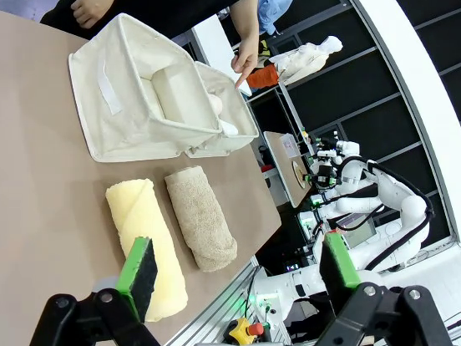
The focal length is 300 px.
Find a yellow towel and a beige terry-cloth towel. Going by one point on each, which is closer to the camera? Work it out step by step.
Yellow towel: pixel (136, 212), depth: about 41.8 cm
Beige terry-cloth towel: pixel (210, 241), depth: about 55.9 cm
Compare the depths: 41.8 < 55.9
Answer: yellow towel
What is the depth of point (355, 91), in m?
4.006
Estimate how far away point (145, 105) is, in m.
0.420
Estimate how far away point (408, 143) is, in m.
3.778
